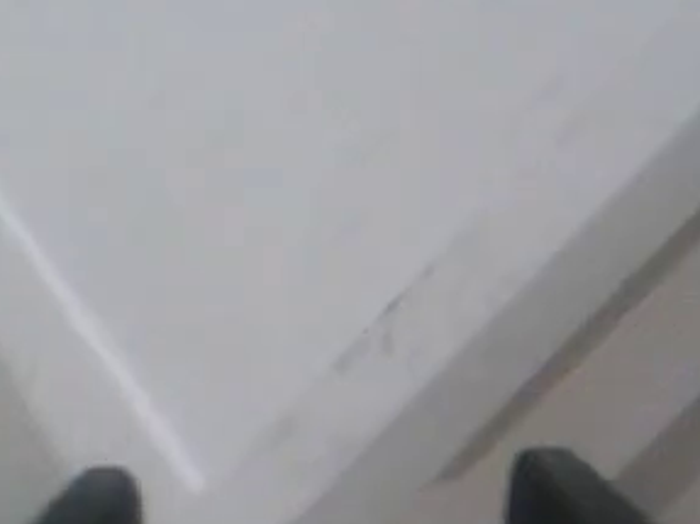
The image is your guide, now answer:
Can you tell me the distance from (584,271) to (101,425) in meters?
0.100

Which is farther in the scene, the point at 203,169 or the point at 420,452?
the point at 203,169

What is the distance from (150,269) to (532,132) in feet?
0.297

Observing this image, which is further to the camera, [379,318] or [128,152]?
[128,152]

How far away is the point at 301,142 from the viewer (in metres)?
0.259

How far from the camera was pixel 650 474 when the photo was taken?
10.54 inches

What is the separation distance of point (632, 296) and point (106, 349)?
0.110 m

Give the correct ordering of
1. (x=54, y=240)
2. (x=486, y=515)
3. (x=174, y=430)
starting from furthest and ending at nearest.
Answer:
(x=54, y=240)
(x=486, y=515)
(x=174, y=430)

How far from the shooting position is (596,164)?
20.7 centimetres

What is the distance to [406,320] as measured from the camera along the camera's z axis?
208 millimetres

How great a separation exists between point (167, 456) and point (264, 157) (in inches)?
2.89

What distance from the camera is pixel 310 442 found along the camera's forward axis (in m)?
0.204

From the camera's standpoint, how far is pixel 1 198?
1.031ft

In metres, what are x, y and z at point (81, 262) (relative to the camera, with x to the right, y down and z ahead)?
(-0.062, 0.000, 0.277)

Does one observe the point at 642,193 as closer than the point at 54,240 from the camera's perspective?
Yes

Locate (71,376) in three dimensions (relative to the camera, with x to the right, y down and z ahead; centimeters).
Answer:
(-5.9, 2.4, 25.2)

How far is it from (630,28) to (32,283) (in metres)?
0.148

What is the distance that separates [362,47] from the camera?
0.268 meters

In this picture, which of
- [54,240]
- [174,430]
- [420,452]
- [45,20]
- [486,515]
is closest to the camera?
[420,452]

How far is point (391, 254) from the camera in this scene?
0.221 meters

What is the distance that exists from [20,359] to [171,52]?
0.093 m

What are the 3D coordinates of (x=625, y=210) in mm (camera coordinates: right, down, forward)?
(46, -9, 202)

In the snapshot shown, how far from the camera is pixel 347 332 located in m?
0.215
